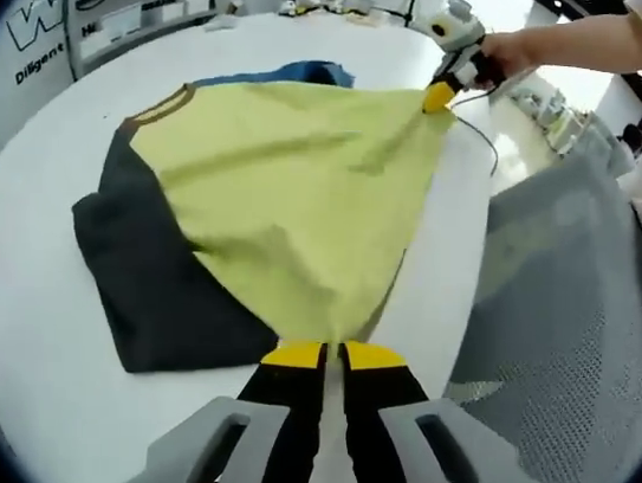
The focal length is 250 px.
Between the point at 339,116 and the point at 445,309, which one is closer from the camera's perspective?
the point at 445,309

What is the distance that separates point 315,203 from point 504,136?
3.51 meters

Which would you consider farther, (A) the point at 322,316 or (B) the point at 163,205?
(B) the point at 163,205

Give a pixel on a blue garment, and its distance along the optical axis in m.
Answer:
[304,71], 0.338 m

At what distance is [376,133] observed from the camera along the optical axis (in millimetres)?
263

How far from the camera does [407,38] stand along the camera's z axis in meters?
0.90

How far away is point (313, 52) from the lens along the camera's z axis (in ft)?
1.59

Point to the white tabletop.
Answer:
(32, 301)

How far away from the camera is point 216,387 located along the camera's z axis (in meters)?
0.14

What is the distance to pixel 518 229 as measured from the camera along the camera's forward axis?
218mm

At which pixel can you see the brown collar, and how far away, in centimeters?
[162,105], 28.5 centimeters

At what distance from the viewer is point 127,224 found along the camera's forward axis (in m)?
0.17

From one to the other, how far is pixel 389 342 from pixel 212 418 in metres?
0.14

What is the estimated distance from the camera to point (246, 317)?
159 mm

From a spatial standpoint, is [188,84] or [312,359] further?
[188,84]

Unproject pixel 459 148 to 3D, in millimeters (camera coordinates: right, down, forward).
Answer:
(212, -141, 324)

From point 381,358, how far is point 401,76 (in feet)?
1.95

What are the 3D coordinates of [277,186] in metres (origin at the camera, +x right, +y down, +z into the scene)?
(-0.040, -0.049, 0.220)

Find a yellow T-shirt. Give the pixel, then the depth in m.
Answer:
(292, 182), 0.224 m

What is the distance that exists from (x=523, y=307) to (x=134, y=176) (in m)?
0.39

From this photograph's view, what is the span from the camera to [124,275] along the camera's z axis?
0.502 feet
